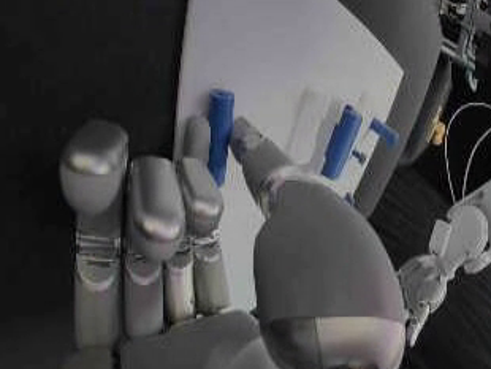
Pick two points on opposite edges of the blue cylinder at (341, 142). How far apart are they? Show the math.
Real span ≈ 5.9 cm
Edges: (328, 176), (354, 110)
Apparent span = √((354 − 328)² + (176 − 110)²) = 71 px
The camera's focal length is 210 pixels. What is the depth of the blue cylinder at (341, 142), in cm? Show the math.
Distance from the camera = focal length × real span ÷ apparent span = 210 × 5.9 ÷ 71 = 17.5 cm
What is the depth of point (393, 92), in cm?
28.2
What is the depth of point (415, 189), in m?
1.78
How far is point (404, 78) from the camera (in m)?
0.30
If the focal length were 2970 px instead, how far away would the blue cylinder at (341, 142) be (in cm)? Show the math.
Distance from the camera = focal length × real span ÷ apparent span = 2970 × 5.9 ÷ 71 = 246.8 cm
